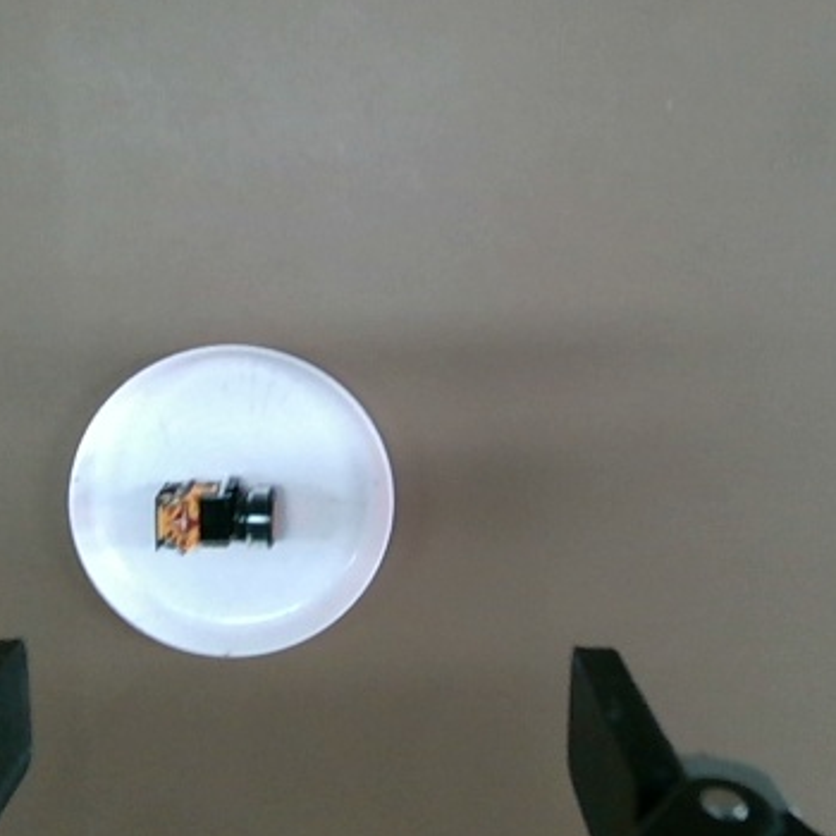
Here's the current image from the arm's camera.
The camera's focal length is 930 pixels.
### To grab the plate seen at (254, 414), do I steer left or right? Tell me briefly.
Left, judging by the image.

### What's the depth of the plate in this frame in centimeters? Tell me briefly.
Roughly 54.1 cm from the viewpoint.

